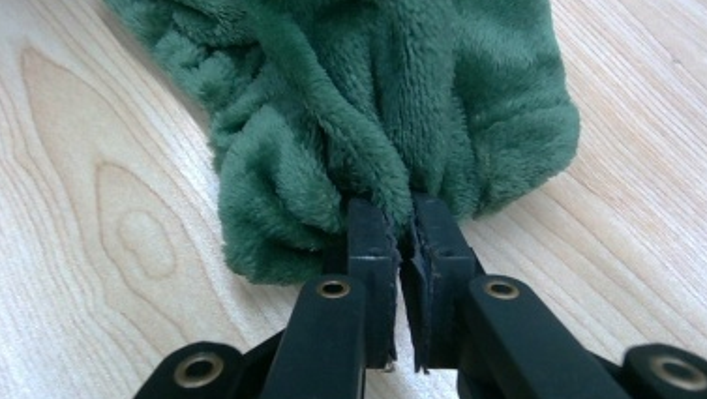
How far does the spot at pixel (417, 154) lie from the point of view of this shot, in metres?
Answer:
around 0.092 metres
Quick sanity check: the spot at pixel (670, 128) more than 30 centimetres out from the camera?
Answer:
no
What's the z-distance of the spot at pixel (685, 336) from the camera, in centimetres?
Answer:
around 12.7 centimetres
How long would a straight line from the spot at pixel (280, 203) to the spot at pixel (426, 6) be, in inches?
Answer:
around 2.0 inches
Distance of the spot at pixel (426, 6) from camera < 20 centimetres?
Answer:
yes
